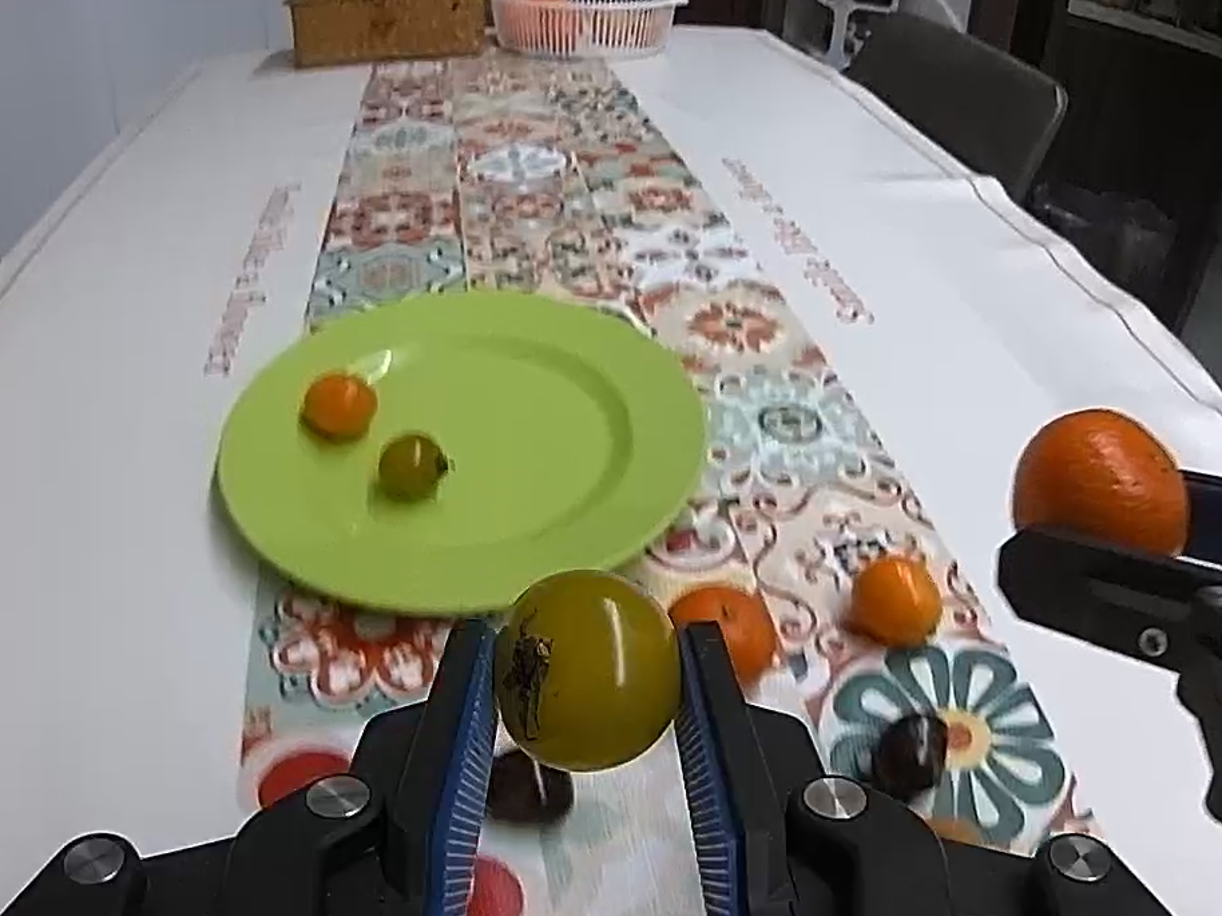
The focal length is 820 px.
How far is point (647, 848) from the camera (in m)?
0.233
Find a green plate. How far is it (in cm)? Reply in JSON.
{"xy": [567, 423], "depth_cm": 38.6}
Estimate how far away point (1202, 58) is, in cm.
176.8
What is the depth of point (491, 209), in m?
0.588
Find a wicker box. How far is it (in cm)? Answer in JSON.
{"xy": [411, 12], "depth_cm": 93.3}
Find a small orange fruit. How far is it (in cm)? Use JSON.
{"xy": [1095, 476], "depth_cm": 13.1}
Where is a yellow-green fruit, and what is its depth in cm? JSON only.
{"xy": [590, 675], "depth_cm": 10.2}
